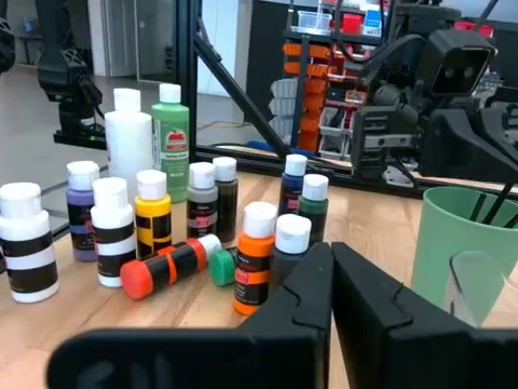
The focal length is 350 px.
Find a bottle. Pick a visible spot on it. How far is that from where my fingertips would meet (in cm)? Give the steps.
Where the fingertips would meet: at (330, 254), depth ≈ 10.9 cm
Bottle: at (171, 112), depth ≈ 45.6 cm
Forward = object depth - fingertip depth = 45.6 - 10.9 = 34.7 cm
Right of the fingertips ≈ -17.3 cm
Down from the fingertips ≈ -12.4 cm
Straight-line distance = √(forward² + right² + down²) = √(34.7² + (-17.3)² + (-12.4)²) = 40.7 cm
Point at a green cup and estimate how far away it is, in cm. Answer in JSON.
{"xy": [451, 236], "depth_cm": 26.2}
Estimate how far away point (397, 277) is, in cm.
38.9
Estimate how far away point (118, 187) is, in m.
0.30
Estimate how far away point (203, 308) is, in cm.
31.1
